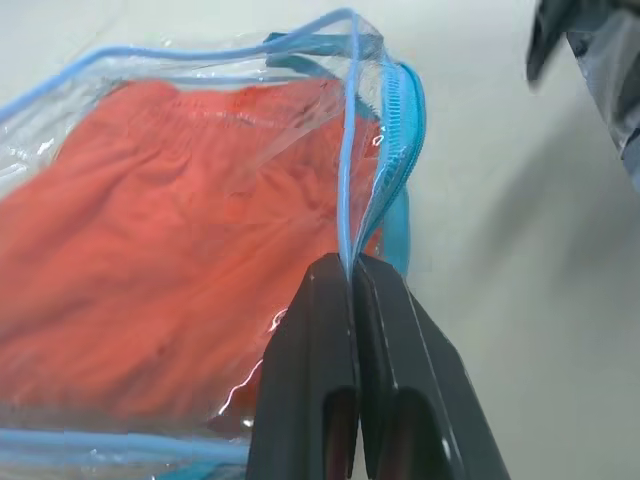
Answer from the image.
Can you tell how far the spot at x=372, y=334 is from the camera? A rough figure will do.
=> 65 millimetres.
How far into the scene is the spot at x=152, y=188, counting from the camera? A rough figure will do.
=> 179 millimetres.
depth from camera for the spot at x=510, y=219
A rough figure will do.
=> 208 millimetres.
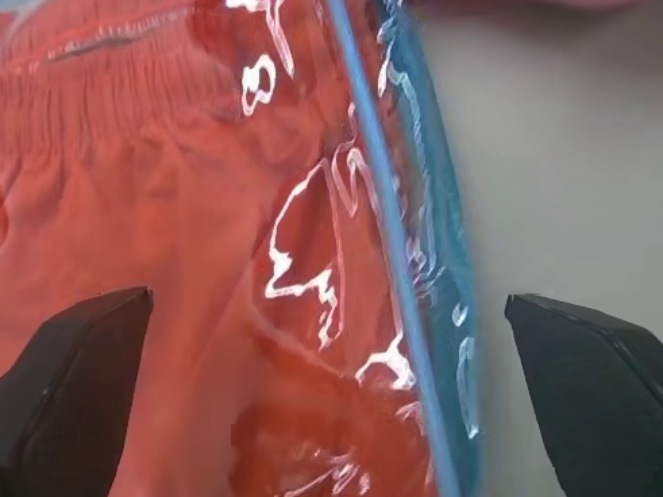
Can you tell how far the spot at x=238, y=123 is from the camera? A rough figure will do.
=> 128 millimetres.
How far into the scene is the spot at x=254, y=138, counting from the camera? A rough figure will do.
=> 126 millimetres.
depth from camera for the spot at x=39, y=465
A rough figure will do.
=> 57 millimetres.
